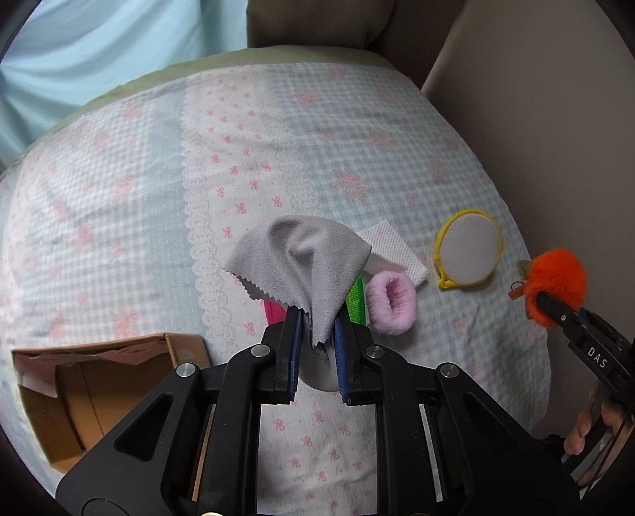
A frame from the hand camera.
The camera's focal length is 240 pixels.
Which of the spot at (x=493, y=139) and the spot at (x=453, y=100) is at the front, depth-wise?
the spot at (x=493, y=139)

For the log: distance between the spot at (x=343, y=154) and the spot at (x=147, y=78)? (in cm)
54.6cm

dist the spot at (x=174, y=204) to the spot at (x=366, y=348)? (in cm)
32.2cm

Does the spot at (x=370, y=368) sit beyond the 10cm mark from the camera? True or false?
false

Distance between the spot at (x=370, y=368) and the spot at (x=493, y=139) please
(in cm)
69.0cm

